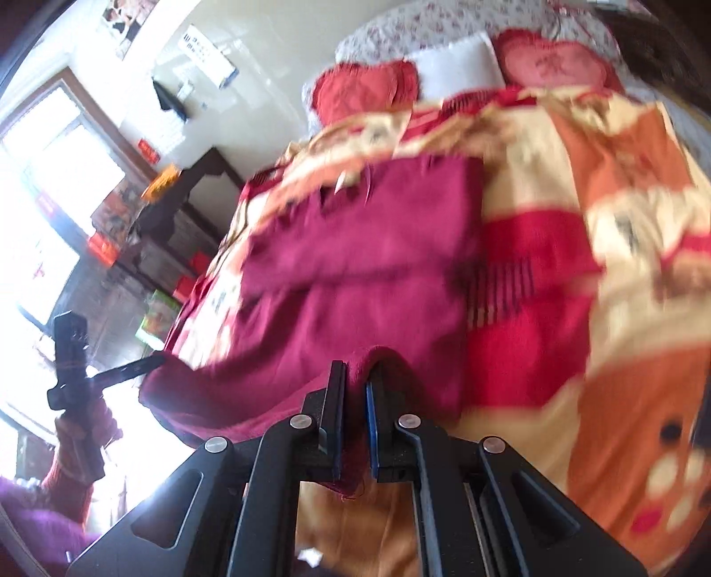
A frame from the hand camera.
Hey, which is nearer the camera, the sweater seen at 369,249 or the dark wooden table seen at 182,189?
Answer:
The sweater.
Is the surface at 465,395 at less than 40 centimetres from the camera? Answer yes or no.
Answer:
Yes.
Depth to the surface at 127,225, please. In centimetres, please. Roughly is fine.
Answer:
146 centimetres.
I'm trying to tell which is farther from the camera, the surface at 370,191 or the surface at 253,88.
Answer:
The surface at 253,88.
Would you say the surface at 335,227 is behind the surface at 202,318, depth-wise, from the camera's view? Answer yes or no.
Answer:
No.
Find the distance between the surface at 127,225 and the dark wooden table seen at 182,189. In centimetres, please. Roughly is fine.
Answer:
65 centimetres.
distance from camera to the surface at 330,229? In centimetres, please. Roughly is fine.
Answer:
39 centimetres.
